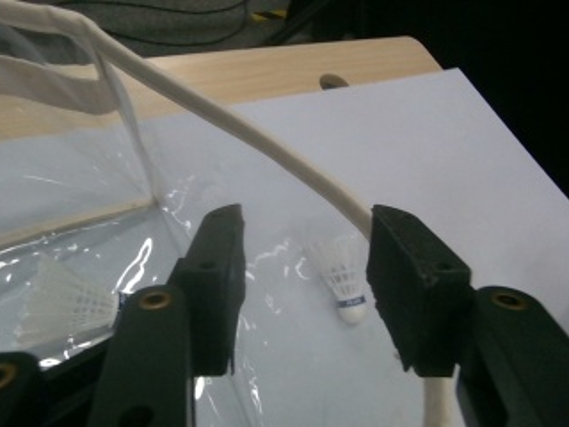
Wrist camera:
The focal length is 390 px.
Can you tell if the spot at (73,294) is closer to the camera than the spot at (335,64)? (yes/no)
yes
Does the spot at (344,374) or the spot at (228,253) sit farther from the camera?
spot at (344,374)
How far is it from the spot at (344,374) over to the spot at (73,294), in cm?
22.1
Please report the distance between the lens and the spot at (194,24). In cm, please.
147.1
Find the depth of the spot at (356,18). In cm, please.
153.7
